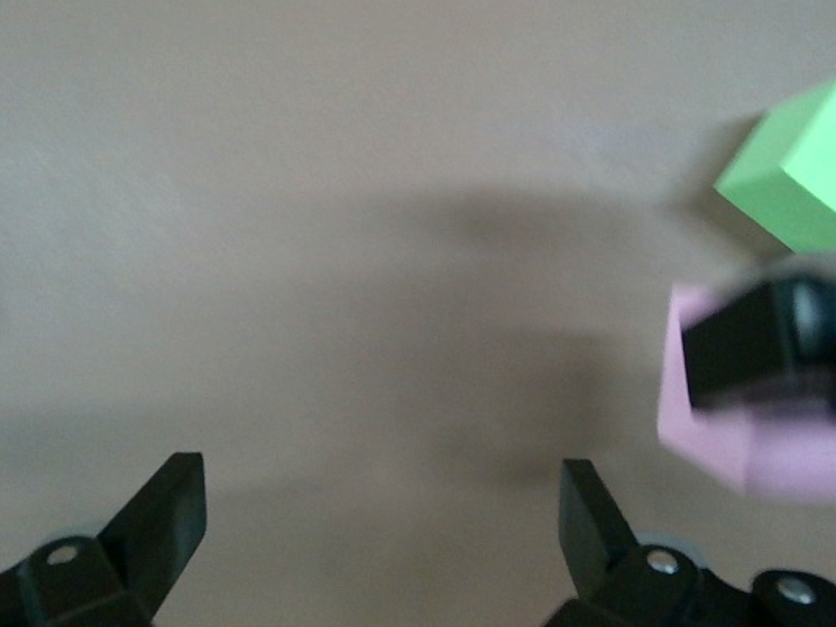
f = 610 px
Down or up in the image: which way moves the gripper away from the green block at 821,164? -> Down.
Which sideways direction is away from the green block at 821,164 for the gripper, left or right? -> Left.
